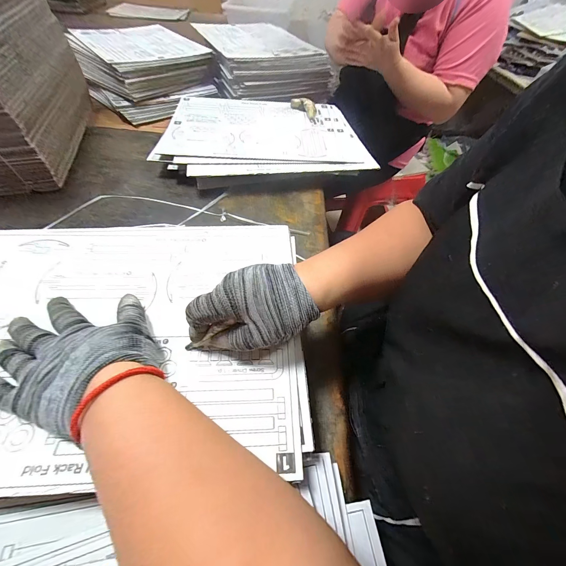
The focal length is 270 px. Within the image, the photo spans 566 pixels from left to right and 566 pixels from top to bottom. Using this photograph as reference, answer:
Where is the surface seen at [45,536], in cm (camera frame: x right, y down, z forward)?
(-18.5, 19.7, 21.2)

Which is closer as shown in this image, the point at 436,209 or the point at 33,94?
the point at 436,209

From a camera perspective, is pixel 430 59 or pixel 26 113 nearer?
pixel 26 113

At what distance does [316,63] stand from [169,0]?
1959 millimetres

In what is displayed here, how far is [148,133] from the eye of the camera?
68.2 centimetres

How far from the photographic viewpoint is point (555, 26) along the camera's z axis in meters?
1.31

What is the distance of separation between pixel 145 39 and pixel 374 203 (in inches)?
37.55

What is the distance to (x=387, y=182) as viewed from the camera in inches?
41.14

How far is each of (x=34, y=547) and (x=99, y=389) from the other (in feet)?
0.47

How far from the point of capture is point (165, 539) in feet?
0.43

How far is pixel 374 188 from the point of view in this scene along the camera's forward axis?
3.484ft

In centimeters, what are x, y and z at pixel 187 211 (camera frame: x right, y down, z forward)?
(-17.9, -13.4, 50.9)

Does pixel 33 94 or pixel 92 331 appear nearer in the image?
pixel 92 331

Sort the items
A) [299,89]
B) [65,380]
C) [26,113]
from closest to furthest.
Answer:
[65,380] < [26,113] < [299,89]

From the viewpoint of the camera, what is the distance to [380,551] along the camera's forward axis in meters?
0.22

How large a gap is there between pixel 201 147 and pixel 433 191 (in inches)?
18.17

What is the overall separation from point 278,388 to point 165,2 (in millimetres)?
2836

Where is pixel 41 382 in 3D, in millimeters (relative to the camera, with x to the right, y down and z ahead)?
(-189, 77, 213)

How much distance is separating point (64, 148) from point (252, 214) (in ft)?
1.33

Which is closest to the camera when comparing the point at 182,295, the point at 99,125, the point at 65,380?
the point at 65,380

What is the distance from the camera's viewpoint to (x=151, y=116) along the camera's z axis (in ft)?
2.37

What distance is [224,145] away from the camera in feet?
1.85

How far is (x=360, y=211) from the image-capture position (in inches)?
44.89
